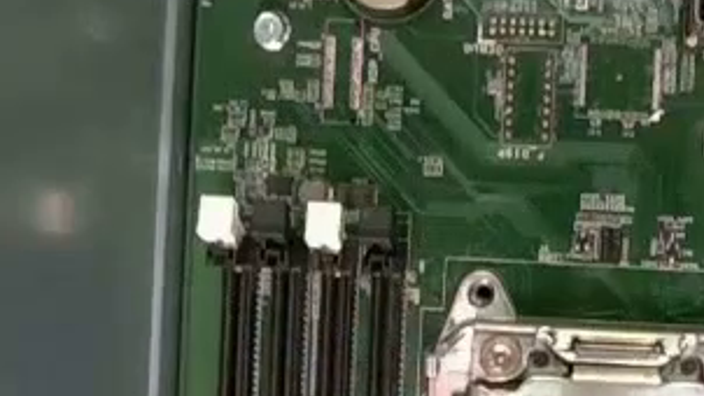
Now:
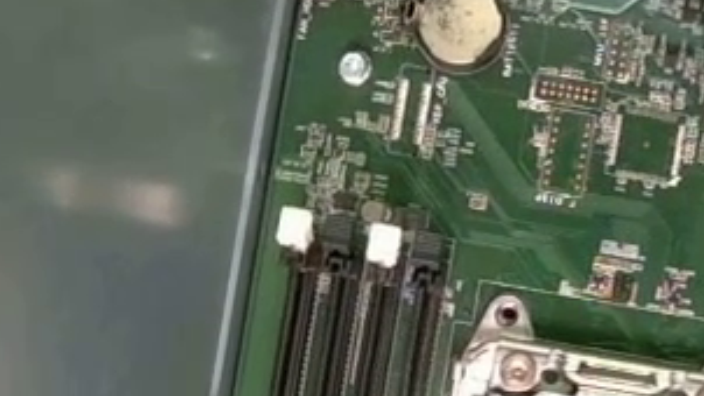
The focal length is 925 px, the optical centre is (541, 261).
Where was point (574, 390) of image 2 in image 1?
[569, 371]
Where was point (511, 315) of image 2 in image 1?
[486, 293]
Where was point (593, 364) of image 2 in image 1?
[588, 338]
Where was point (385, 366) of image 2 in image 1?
[347, 370]
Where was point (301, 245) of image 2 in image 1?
[229, 239]
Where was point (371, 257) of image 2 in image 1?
[313, 243]
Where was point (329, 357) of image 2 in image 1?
[281, 367]
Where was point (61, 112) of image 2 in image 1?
out of view
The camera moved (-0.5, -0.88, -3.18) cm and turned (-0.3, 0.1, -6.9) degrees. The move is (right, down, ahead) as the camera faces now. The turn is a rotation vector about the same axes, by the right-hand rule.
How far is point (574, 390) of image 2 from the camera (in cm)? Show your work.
Same point in image 1: (569, 371)
Lens distortion: small
With the camera's turn undone = (569, 371) rotated by (0.3, -0.1, 6.9) degrees = (554, 369)
Shift in y = 369 - 390 = -21 px
Pixels from centre = 369 - 261 = 108 px
Depth = (focal length * move down - pixels from centre * move ahead) / shift = (925 * (-0.88) - 108 * (-3.18)) / (-21) = (-814 - (-343.44)) / (-21) = -470.56 / (-21) = 22.4 cm
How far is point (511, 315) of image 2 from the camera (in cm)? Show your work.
Same point in image 1: (486, 293)
Lens distortion: small
With the camera's turn undone = (486, 293) rotated by (0.3, -0.1, 6.9) degrees = (481, 281)
Shift in y = 281 - 315 = -34 px
Pixels from centre = 281 - 261 = 20 px
Depth = (focal length * move down - pixels from centre * move ahead) / shift = (925 * (-0.88) - 20 * (-3.18)) / (-34) = (-814 - (-63.6)) / (-34) = -750.4 / (-34) = 22.1 cm
